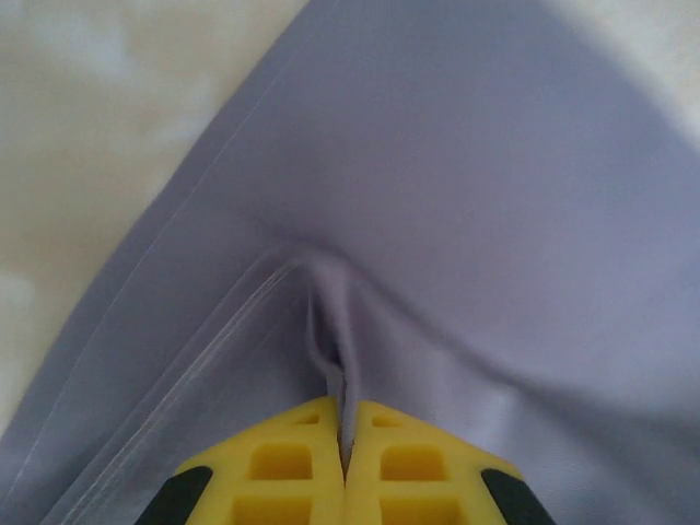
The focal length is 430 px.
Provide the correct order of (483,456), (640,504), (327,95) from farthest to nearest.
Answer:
(640,504), (327,95), (483,456)

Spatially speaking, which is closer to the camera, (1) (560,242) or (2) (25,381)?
(2) (25,381)

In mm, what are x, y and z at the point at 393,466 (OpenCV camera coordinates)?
(9, 34, 72)

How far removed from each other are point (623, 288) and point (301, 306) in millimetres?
108

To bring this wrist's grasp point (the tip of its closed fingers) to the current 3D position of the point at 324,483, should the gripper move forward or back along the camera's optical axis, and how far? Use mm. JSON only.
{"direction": "back", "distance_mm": 33}

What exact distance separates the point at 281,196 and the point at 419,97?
0.050m

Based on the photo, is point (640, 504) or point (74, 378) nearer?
point (74, 378)

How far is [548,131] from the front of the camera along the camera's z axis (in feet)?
0.451

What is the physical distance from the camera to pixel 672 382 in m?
0.144

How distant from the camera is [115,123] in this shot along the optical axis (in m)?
0.102

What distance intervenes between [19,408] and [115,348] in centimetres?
2.3

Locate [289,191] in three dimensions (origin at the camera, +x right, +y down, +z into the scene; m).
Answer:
(-0.014, -0.020, 0.114)

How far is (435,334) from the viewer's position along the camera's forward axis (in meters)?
0.123

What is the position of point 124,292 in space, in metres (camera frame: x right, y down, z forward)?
(-0.052, 0.006, 0.102)

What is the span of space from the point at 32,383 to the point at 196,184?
59 mm

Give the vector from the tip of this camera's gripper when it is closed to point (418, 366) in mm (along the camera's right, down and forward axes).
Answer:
(20, -6, 25)

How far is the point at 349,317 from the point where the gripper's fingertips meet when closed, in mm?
29

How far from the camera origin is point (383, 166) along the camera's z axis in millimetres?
121

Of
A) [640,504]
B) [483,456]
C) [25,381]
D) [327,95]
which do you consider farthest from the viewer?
[640,504]

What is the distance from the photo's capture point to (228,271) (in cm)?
10.9

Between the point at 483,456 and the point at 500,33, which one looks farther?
the point at 500,33

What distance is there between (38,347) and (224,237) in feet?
0.159

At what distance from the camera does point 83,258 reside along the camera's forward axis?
3.93 inches

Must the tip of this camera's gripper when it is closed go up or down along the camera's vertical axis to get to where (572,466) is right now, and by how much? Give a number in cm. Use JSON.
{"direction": "down", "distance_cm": 2.9}

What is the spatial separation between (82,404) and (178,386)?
0.85 inches

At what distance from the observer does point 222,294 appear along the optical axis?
0.108 meters

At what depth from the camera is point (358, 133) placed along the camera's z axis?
0.119m
